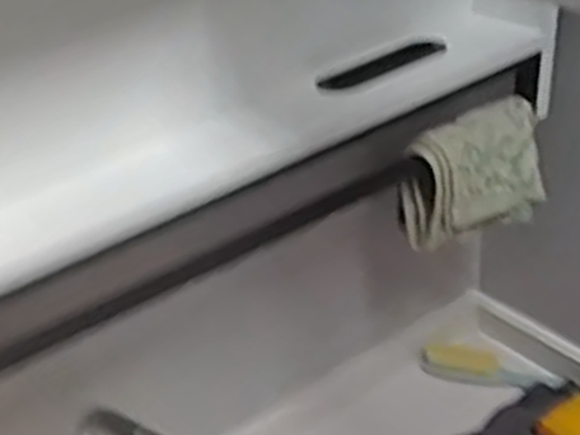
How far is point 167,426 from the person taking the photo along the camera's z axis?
1105 millimetres

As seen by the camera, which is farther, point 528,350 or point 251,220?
point 528,350

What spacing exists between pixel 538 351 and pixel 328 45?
17.70 inches

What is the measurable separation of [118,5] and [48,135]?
10.4cm

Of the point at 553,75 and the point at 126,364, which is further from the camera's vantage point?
the point at 126,364

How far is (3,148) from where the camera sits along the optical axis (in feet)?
2.135

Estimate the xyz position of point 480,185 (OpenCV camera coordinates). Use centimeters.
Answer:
(16.8, -2.8, 84.7)

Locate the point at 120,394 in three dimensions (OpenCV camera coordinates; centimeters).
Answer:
(-20.2, 21.1, 108.7)

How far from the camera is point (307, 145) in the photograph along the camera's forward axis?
790mm

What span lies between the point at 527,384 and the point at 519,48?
1.239 feet

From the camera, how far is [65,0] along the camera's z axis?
2.092ft

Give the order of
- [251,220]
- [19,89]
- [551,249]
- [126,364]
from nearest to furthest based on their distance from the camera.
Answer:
1. [19,89]
2. [251,220]
3. [551,249]
4. [126,364]

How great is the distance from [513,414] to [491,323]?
0.434 feet

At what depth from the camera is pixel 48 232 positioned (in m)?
0.685

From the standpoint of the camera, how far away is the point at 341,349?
44.79 inches

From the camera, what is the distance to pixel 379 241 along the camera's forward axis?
1077 millimetres

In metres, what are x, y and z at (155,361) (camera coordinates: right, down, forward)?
(-0.161, 0.173, 1.103)

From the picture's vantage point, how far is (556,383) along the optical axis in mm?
1043

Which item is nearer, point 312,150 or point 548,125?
point 312,150

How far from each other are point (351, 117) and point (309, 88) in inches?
2.07

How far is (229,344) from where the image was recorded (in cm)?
112.6

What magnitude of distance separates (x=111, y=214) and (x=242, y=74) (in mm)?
149

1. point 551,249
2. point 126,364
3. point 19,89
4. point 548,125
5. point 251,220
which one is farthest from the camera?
point 126,364
